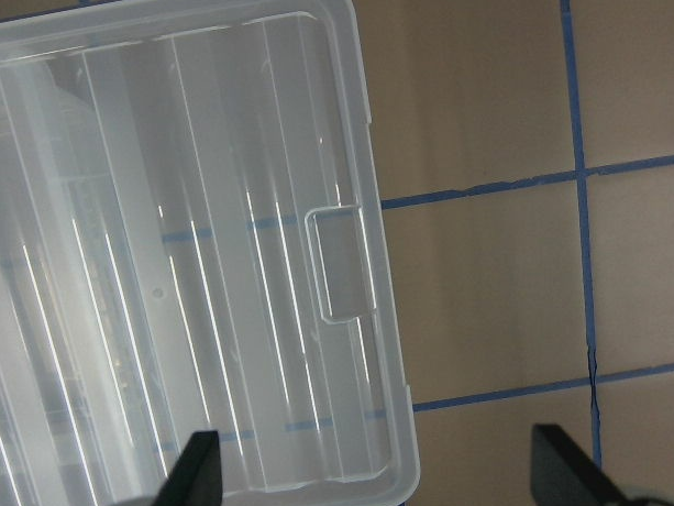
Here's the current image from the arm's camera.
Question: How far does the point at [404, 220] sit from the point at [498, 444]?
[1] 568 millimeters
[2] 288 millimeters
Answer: [2]

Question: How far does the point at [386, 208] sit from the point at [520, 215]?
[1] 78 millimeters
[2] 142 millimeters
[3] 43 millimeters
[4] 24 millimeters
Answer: [2]

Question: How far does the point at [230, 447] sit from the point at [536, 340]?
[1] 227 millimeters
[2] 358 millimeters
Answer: [2]

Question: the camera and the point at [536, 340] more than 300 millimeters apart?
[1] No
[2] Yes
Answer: [2]

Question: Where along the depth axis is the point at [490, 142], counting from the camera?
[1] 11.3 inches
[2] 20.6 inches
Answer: [2]

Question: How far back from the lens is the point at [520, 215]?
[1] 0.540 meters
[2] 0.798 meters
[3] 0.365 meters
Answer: [1]

